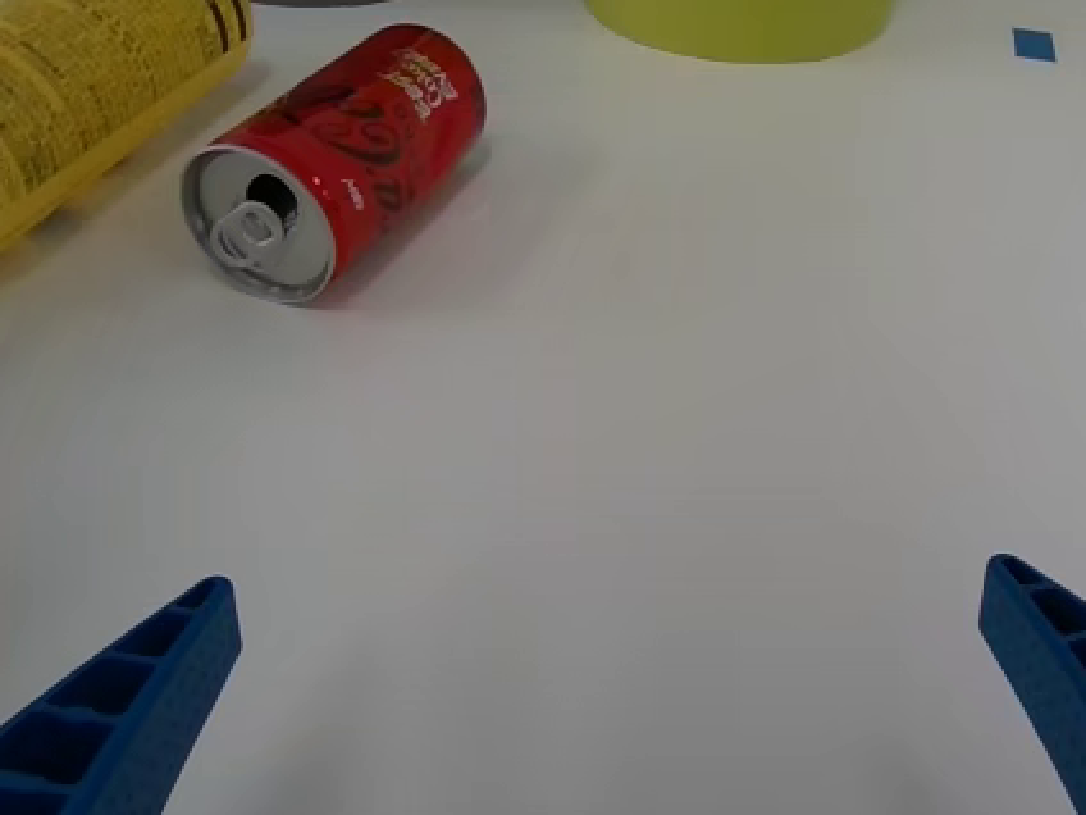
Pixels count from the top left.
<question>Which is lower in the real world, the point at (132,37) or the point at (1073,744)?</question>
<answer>The point at (132,37).</answer>
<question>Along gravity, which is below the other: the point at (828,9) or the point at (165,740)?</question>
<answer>The point at (828,9).</answer>
